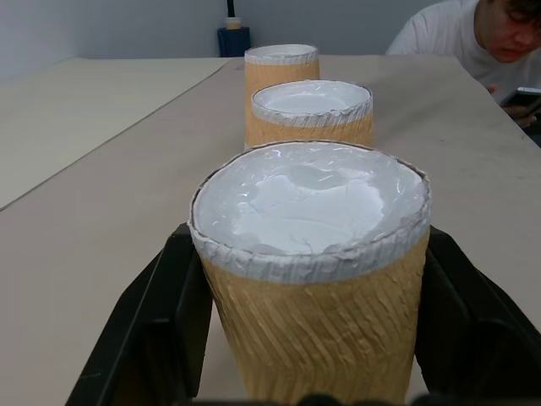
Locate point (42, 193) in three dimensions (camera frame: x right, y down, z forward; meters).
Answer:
(-0.171, -0.008, 0.248)

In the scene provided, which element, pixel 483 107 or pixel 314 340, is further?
pixel 483 107

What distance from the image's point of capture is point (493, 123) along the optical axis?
12.40 inches

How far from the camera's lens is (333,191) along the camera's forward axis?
0.08 meters

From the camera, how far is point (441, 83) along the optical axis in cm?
43.7

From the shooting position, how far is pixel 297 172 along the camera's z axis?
0.09 meters

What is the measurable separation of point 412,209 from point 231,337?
1.81 inches

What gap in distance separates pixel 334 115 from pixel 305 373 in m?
0.09

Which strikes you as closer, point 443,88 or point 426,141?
point 426,141

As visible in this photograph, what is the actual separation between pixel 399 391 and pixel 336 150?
0.06 meters

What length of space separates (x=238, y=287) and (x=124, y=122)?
36.9cm

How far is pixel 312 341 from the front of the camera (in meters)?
0.06

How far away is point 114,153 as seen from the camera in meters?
0.30

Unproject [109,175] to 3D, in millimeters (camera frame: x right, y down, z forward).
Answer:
(-129, -23, 265)

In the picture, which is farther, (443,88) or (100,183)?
(443,88)

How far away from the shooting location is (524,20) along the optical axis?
0.74 meters

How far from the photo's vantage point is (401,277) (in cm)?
6.1
